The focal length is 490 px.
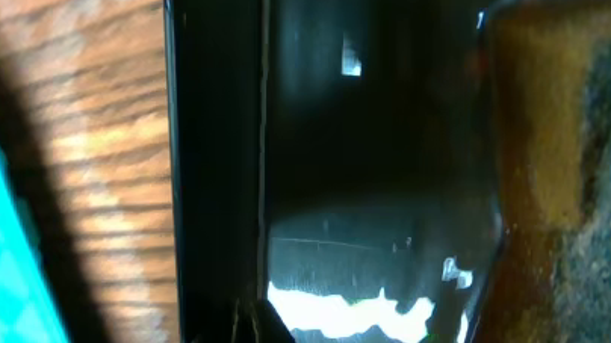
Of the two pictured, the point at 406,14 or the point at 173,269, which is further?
the point at 173,269

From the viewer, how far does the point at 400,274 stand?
127mm

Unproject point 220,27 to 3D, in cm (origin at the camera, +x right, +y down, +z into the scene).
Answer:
(-1.9, -3.2, 10.5)

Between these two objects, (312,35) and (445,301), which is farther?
(445,301)

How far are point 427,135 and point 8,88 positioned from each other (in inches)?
4.00

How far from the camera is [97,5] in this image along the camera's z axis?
105 mm

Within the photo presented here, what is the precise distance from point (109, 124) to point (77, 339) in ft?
0.226

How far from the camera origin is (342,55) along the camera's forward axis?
0.357 ft

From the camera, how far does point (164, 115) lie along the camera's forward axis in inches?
4.46

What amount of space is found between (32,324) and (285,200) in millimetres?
84

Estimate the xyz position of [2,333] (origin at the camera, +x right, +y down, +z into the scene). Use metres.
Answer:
(-0.090, 0.048, 0.137)

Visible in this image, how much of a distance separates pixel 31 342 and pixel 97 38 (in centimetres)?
9.3

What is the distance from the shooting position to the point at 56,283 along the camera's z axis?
0.437 feet

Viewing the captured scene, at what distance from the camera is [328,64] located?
0.360ft

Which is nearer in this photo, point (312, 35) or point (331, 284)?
point (312, 35)

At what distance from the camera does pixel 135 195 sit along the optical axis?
12.1cm

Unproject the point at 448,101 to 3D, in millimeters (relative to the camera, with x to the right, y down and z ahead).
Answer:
(31, -15, 112)

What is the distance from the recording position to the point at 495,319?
0.127m

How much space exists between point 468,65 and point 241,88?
49mm

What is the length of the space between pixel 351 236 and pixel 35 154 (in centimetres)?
8.3

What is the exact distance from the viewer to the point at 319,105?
0.113 m
